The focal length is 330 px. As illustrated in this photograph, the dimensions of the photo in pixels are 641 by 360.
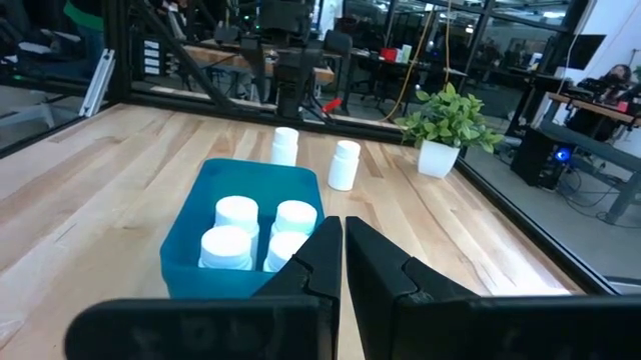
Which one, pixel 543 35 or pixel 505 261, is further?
pixel 543 35

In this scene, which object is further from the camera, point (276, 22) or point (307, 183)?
point (276, 22)

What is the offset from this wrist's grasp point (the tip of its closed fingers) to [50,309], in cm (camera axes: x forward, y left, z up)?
(13.3, 21.2, -8.0)

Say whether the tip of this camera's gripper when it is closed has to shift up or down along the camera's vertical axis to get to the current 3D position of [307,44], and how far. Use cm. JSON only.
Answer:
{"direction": "up", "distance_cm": 21.5}

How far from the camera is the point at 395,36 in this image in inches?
144.63

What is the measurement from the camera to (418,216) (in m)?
0.47

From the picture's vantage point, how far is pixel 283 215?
0.762 ft

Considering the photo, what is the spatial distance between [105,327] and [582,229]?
126.68 inches

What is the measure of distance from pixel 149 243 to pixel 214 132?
0.34 metres

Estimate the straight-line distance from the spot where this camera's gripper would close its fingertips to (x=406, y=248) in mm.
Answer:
308

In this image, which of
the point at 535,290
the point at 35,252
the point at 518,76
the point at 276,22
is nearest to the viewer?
the point at 35,252

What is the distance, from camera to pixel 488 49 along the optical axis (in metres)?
3.73

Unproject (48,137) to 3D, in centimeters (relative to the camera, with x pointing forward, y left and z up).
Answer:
(47.9, 40.1, 6.2)

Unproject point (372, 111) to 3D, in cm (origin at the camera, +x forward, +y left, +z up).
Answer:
(365.8, -59.9, 76.1)

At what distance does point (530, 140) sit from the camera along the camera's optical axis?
3.24 metres

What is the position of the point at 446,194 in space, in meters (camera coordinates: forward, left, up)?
(0.553, -0.217, -0.026)

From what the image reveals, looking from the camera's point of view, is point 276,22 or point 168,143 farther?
point 168,143

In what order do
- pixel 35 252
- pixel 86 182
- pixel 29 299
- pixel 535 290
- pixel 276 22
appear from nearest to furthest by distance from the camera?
pixel 29 299, pixel 35 252, pixel 535 290, pixel 86 182, pixel 276 22

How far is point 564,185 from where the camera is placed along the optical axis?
3204 millimetres

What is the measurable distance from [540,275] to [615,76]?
3.87m

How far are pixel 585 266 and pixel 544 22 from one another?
417.9cm

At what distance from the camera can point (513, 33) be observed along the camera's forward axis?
11.719 ft

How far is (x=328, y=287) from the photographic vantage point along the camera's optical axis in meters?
0.06

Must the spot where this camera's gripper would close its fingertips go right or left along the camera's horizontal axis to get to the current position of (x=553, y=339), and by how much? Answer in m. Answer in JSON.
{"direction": "right", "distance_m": 0.016}

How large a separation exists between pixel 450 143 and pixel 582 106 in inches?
126.05

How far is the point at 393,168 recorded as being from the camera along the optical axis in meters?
0.62

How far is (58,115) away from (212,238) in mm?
2640
